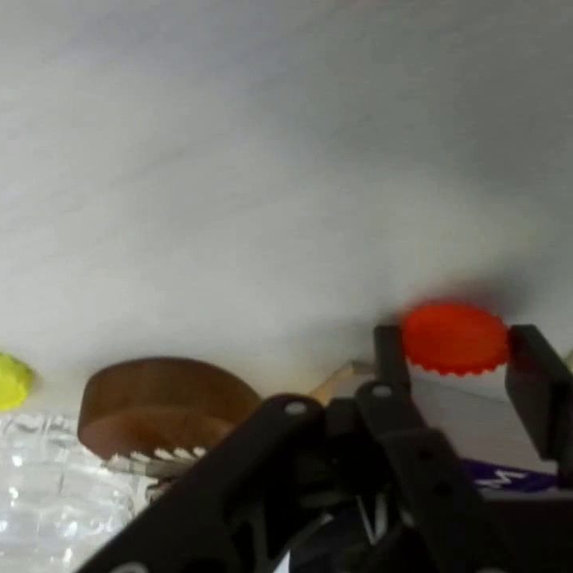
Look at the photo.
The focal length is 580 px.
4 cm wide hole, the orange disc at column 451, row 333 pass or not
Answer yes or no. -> Yes.
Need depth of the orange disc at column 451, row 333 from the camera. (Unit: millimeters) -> Approximately 162 mm.
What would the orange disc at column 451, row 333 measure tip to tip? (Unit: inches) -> Approximately 1.1 in.
